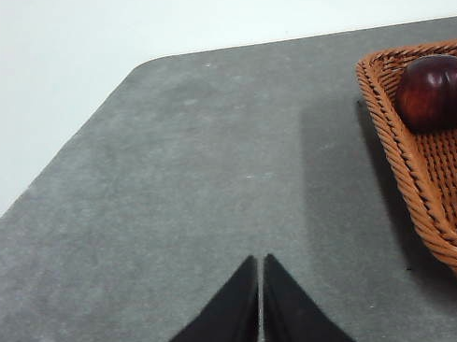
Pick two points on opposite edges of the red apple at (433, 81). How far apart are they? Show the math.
Real size ≈ 6.1 cm
Endpoints: (433, 55), (433, 129)
Size in pixels = 129 - 55 = 74 px
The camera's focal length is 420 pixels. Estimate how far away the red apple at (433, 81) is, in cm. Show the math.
Distance from the camera = focal length · real size / size in pixels = 420 · 6.1 / 74 = 34.6 cm
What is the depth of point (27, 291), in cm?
30.1
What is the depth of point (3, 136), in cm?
81.6
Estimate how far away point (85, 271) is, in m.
0.309
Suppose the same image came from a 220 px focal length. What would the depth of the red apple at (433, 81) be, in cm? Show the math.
Distance from the camera = focal length · real size / size in pixels = 220 · 6.1 / 74 = 18.1 cm
